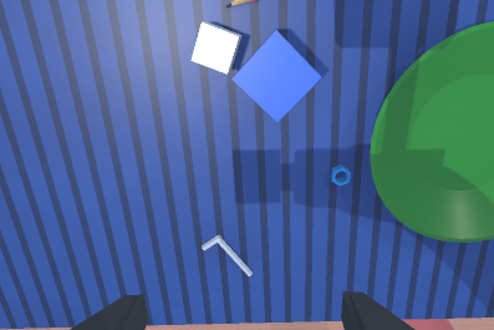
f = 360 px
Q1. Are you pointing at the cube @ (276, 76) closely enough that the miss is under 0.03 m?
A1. no

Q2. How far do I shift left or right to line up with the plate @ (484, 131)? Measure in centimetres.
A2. 15.7 cm to the right

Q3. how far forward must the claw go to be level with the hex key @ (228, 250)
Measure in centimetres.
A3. roughly 13.8 cm

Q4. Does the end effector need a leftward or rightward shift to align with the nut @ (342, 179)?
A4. right

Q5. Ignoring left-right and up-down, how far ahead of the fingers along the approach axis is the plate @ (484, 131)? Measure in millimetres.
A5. roughly 137 mm

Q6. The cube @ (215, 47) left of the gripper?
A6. yes

